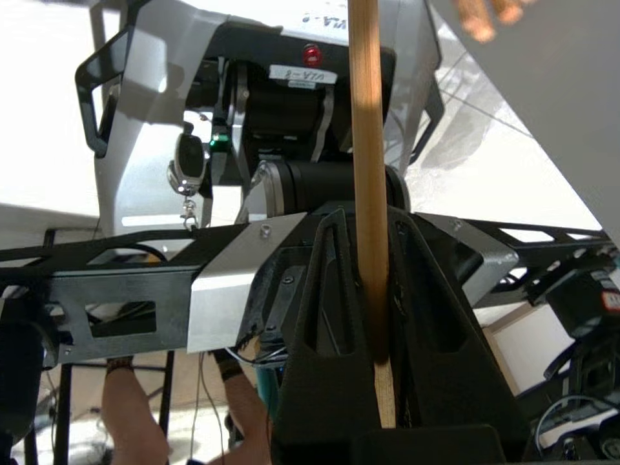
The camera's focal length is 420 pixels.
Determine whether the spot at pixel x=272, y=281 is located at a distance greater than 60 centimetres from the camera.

No

